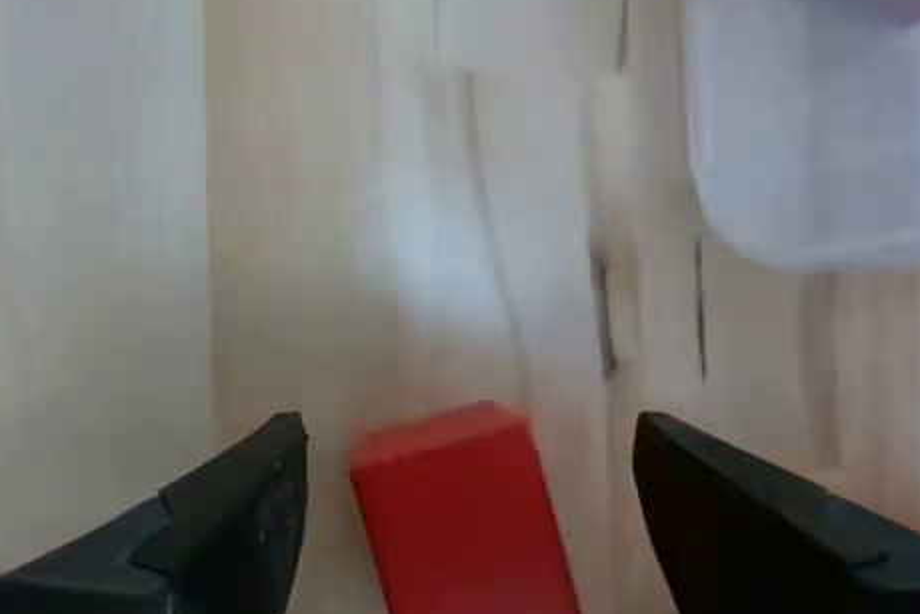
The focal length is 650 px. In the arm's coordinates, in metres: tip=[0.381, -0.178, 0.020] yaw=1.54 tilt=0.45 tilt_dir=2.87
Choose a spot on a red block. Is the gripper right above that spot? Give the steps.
Red block: at (469, 553)
Spot straight below the gripper: (470, 446)
Error right in the picture ≈ -0.002 m
Error up in the picture ≈ -0.016 m
Picture right, in the arm's axes = (cos(yaw), sin(yaw)) = (cos(1.54), sin(1.54)) = (0.031, 1.000)
Picture up, in the arm's axes = (-sin(yaw), cos(yaw)) = (-1.000, 0.031)
Move = error right × picture right + error up × picture up = -0.002 × (0.031, 1.000) + (-0.016) × (-1.000, 0.031) = (0.016, -0.002) m
New position = tip + move = (0.381, -0.178) + (0.016, -0.002) = (0.397, -0.180) m
Length of the move = √(0.016² + (-0.002)²) = 0.016 m
Lined up (within 0.02 m)? 0.016 < 0.02, so yes
